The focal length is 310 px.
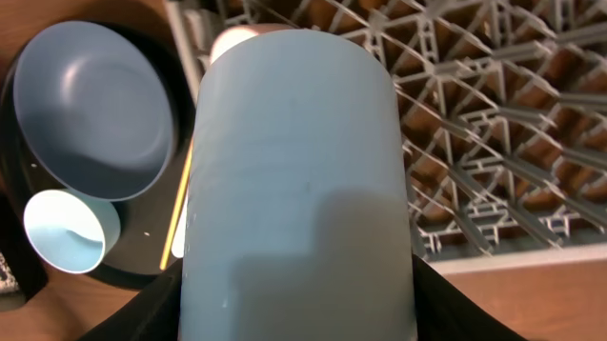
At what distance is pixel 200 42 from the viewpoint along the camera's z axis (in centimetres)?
27.9

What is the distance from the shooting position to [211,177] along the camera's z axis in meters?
0.078

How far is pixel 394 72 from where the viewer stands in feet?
1.031

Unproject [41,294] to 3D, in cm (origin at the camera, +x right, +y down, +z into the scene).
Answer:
(-44.1, 20.9, 51.3)

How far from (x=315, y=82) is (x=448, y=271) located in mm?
342

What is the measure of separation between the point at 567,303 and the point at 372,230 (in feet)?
1.416

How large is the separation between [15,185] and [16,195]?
0.015 metres

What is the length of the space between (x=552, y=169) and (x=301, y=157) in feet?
1.121

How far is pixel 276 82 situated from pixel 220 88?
0.69 inches

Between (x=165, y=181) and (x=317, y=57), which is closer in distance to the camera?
(x=317, y=57)

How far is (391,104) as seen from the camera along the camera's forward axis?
0.307 ft

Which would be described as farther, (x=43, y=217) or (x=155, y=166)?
(x=43, y=217)

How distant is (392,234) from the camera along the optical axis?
0.077 m

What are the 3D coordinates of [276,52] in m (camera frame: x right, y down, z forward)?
(-0.007, -0.031, 0.080)

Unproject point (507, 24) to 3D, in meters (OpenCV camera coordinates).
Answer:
(0.186, -0.134, 0.280)

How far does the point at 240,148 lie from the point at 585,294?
0.461 metres

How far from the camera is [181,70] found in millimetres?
357

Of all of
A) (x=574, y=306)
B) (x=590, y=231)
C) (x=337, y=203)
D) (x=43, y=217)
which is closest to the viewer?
(x=337, y=203)

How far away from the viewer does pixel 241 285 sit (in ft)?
0.216

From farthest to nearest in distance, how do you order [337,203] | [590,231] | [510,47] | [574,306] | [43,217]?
1. [43,217]
2. [574,306]
3. [590,231]
4. [510,47]
5. [337,203]

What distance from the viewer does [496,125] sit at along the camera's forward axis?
0.308 metres

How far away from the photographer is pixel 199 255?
0.074 metres

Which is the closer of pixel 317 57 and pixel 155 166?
pixel 317 57
